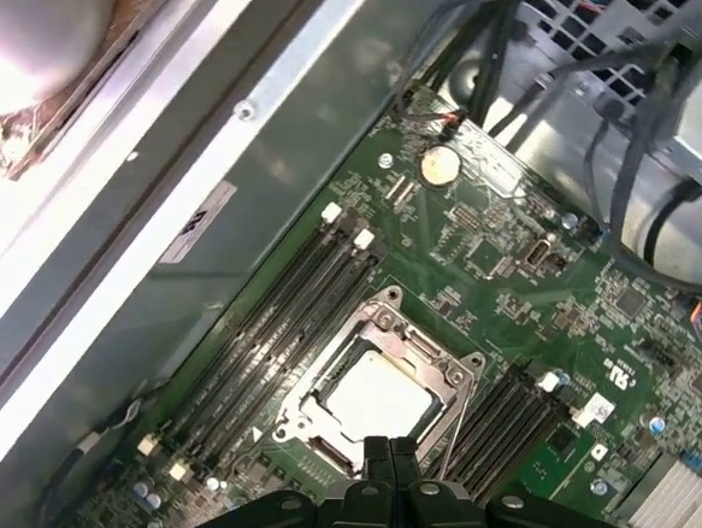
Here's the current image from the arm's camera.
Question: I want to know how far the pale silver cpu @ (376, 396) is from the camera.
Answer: 24.1 centimeters

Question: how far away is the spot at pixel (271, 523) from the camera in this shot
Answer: 9.7 centimeters

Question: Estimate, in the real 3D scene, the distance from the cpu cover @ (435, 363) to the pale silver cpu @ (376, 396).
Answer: 3.5 centimeters

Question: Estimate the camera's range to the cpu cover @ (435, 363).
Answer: 24.6 centimeters

